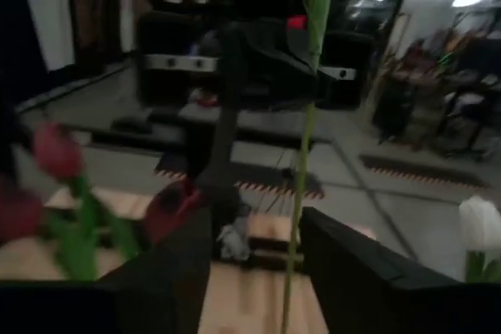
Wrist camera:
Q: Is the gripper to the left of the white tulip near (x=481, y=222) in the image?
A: yes
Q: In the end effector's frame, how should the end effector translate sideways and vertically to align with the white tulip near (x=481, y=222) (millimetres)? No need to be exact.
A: The gripper should go 206 millimeters right and 78 millimeters down.
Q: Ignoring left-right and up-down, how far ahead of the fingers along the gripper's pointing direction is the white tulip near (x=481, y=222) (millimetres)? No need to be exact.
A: About 128 millimeters, forward only.
